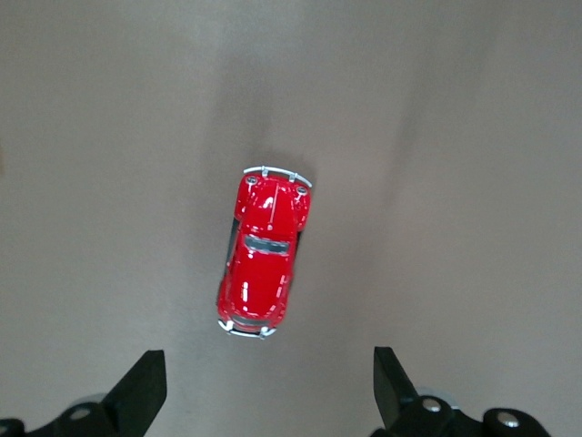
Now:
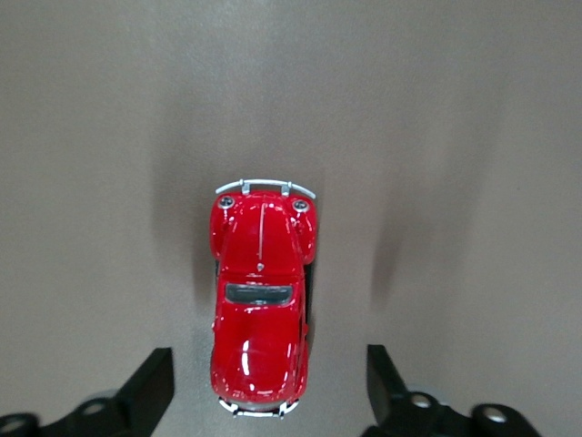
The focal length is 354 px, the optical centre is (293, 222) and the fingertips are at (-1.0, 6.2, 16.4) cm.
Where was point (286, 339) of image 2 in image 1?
[279, 280]
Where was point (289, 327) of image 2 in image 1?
[282, 271]
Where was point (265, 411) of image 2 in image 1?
[251, 332]
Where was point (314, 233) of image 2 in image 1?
[307, 211]
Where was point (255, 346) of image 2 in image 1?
[256, 281]
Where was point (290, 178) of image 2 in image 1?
[296, 170]
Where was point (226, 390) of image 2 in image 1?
[231, 307]
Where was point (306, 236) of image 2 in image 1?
[301, 212]
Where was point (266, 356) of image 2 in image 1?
[265, 288]
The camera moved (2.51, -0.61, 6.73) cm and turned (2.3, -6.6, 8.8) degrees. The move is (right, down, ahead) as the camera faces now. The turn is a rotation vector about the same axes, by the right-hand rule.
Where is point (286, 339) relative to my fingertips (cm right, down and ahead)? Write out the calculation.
Match in image 1: (279, 280)
Lens distortion: small
Corrected for the turn = (279, 280) rotated by (-2.3, 6.6, -8.8) degrees = (330, 293)
Parallax in y = 293 - 339 = -46 px
Pixels from centre = 293 - 222 = 71 px
Depth = (focal length * move down - pixels from centre * move ahead) / parallax = (354 * (-0.61) - 71 * 6.73) / (-46) = (-215.94 - 477.83) / (-46) = -693.77 / (-46) = 15.1 cm
Right of the camera = (x - centre x) * depth / focal length = (286 - 293) * 15.1 / 354 = -0.3 cm
Down from the camera = (y - centre y) * depth / focal length = (339 - 222) * 15.1 / 354 = 5.0 cm
Offset = (right, down, depth) - fingertips = (-0.3, 5.0, 15.1) - (-1.0, 6.2, 16.4) = (0.7, -1.2, -1.3) cm
Would the fingertips close on that exact spot? maybe
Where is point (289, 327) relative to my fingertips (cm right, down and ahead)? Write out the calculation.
Match in image 1: (282, 271)
Lens distortion: small
Corrected for the turn = (282, 271) rotated by (-2.3, 6.6, -8.8) degrees = (332, 284)
Parallax in x = 332 - 289 = 43 px
Pixels from centre = 332 - 293 = 39 px
Depth = (focal length * move right - pixels from centre * move ahead) / parallax = (354 * 2.51 - 39 * 6.73) / 43 = (888.54 - 262.47) / 43 = 626.07 / 43 = 14.6 cm
Right of the camera = (x - centre x) * depth / focal length = (289 - 293) * 14.6 / 354 = -0.2 cm
Down from the camera = (y - centre y) * depth / focal length = (327 - 222) * 14.6 / 354 = 4.3 cm
Offset = (right, down, depth) - fingertips = (-0.2, 4.3, 14.6) - (-1.0, 6.2, 16.4) = (0.8, -1.9, -1.8) cm
Would the fingertips close on that exact spot? no
